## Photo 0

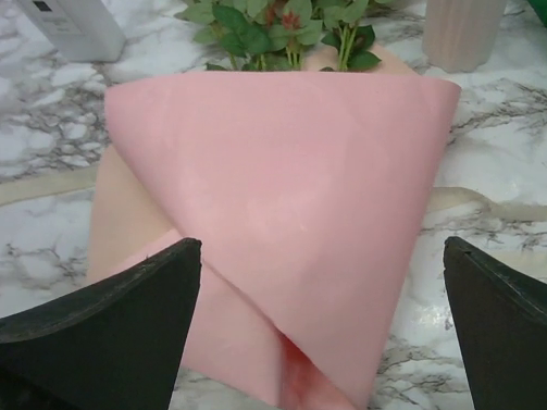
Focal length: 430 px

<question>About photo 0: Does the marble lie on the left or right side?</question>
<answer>right</answer>
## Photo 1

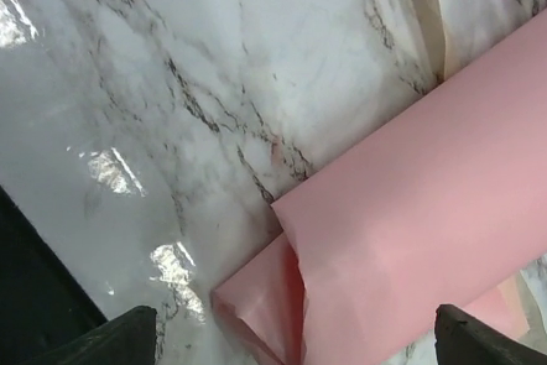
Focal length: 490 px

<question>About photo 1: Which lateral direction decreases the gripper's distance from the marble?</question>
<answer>left</answer>
